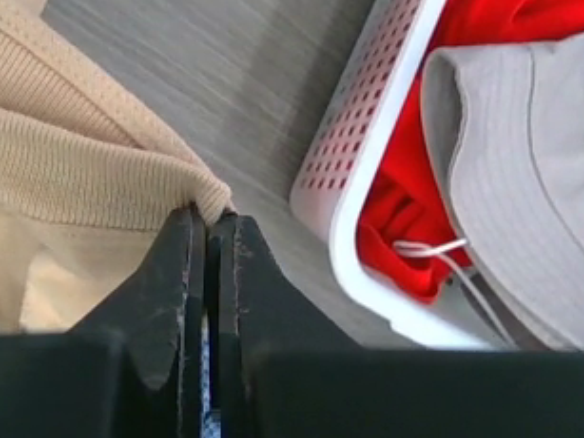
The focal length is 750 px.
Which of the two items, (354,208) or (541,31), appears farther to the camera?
(541,31)

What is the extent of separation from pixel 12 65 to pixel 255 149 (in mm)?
315

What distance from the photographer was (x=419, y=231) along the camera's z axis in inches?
18.11

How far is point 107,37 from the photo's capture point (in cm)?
38.8

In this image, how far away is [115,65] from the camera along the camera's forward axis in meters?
0.393

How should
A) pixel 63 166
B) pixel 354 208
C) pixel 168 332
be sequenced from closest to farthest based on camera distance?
1. pixel 168 332
2. pixel 63 166
3. pixel 354 208

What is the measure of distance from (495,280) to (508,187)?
5.1cm

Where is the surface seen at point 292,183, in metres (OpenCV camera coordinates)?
(-0.001, -0.023, 0.471)

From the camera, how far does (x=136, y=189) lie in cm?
14.6

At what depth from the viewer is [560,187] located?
41.8 cm

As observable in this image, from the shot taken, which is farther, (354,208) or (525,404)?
(354,208)

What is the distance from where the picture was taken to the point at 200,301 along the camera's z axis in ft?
0.318

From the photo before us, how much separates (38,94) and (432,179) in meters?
0.312

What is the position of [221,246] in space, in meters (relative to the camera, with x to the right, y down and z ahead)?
(-0.011, 0.004, 0.118)

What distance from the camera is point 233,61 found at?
0.434 m

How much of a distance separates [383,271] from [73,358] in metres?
0.382

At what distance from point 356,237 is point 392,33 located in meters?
0.118

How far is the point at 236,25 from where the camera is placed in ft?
1.417

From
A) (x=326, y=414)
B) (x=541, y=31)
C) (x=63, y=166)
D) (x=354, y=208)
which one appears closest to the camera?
(x=326, y=414)

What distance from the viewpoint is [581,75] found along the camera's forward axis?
15.96 inches

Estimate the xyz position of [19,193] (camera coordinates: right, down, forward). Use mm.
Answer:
(-57, -5, 152)

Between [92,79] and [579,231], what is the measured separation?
35.0cm

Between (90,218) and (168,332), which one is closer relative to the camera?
(168,332)
